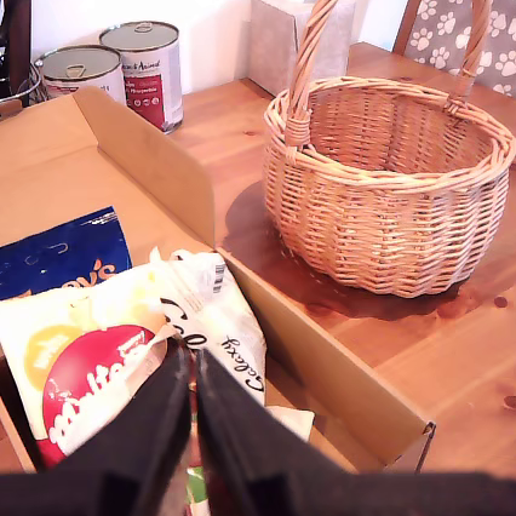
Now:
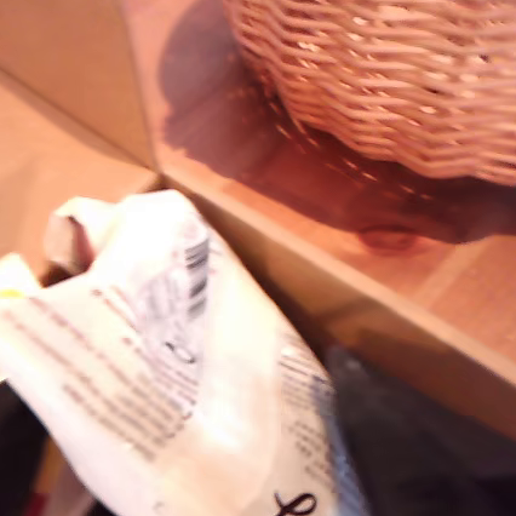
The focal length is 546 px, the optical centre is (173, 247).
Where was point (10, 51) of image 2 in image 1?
[164, 194]
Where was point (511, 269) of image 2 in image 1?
[371, 331]
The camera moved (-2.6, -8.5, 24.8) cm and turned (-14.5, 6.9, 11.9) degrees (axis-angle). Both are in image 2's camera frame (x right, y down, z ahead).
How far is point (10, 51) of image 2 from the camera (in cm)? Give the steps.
Match in image 1: (164, 194)
Lens distortion: small
With the camera's turn undone = (164, 194) rotated by (14.5, -6.9, -11.9) degrees = (69, 58)
Parallax in x = 69 − 10 = 59 px
Pixels from centre = 69 − 173 = -104 px
Depth = (focal length × move right − pixels from centre × move ahead) ÷ parallax = (546 × (-2.6) − (-104) × 24.8) ÷ 59 = (-1419.6 − (-2579.2)) ÷ 59 = 1159.6 ÷ 59 = 19.7 cm
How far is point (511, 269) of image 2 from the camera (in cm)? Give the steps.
Match in image 1: (371, 331)
Lens distortion: small
With the camera's turn undone = (371, 331) rotated by (14.5, -6.9, -11.9) degrees = (298, 158)
Parallax in x = 298 − 511 = -213 px
Pixels from centre = 298 − 173 = 125 px
Depth = (focal length × move right − pixels from centre × move ahead) ÷ parallax = (546 × (-2.6) − 125 × 24.8) ÷ (-213) = (-1419.6 − 3100) ÷ (-213) = -4519.6 ÷ (-213) = 21.2 cm
